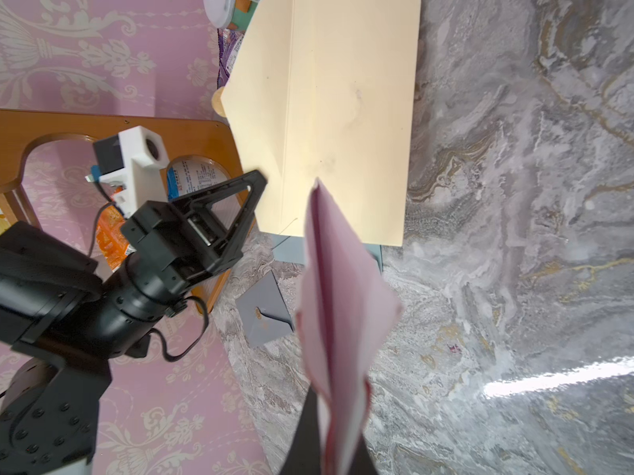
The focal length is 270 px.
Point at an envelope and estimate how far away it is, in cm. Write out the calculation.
Pixel: (335, 107)
Endpoints: (228, 122), (410, 135)
Size in the image = sqrt((410 - 228)**2 + (135 - 122)**2) = 182 px
Real size ~ 16.0 cm
Depth = focal length * real size / size in the image = 270 * 16.0 / 182 = 23.7 cm
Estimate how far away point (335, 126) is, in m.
0.231
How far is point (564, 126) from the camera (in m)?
0.167
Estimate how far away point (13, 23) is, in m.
0.325
